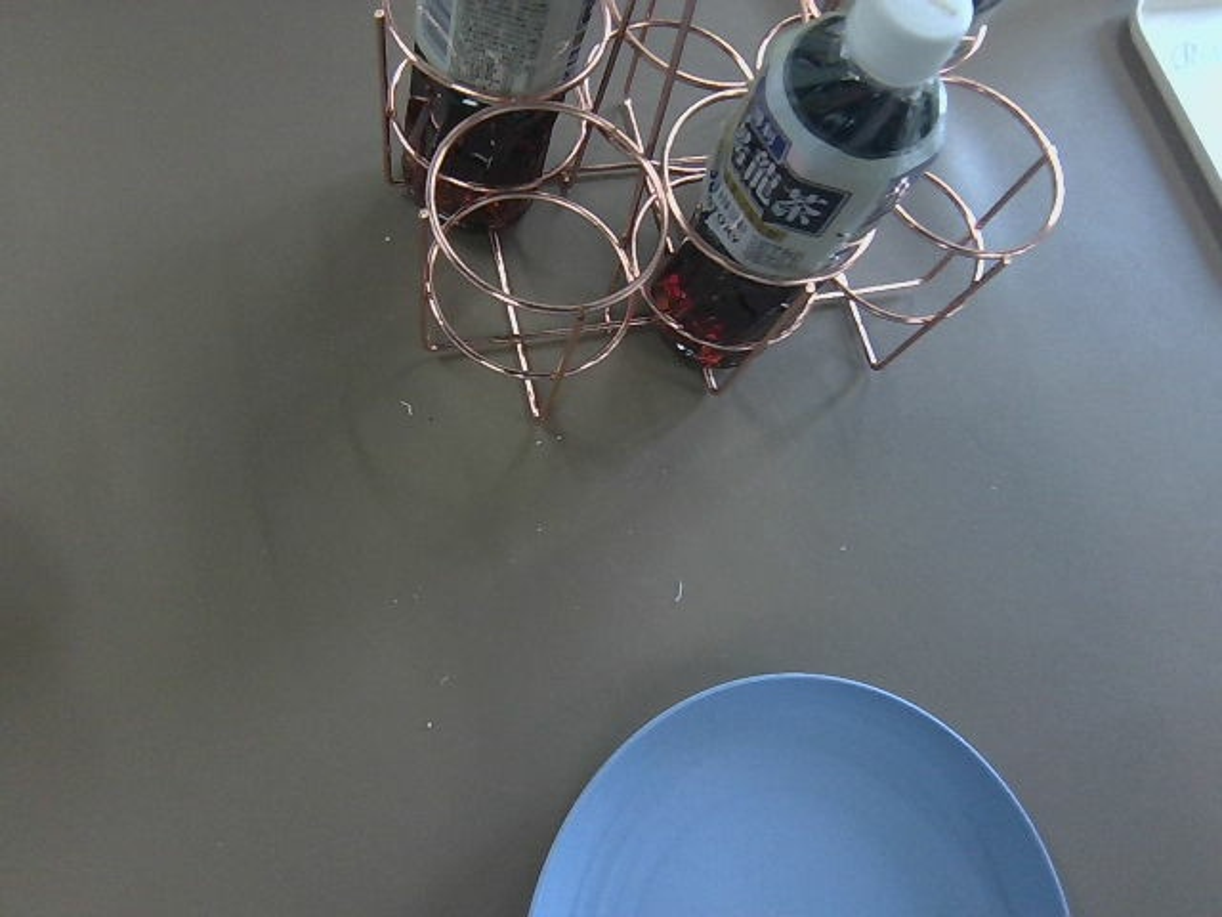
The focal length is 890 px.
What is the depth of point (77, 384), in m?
0.313
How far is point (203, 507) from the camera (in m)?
0.309
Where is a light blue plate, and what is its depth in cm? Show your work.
Position in the image: (778, 793)
Endpoints: (581, 795), (1012, 795)
Apparent span = 1012 - 581 = 431 px
Physical span ≈ 14.8 cm
Distance = focal length * physical span / apparent span = 890 * 14.8 / 431 = 30.6 cm
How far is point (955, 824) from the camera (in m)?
0.308
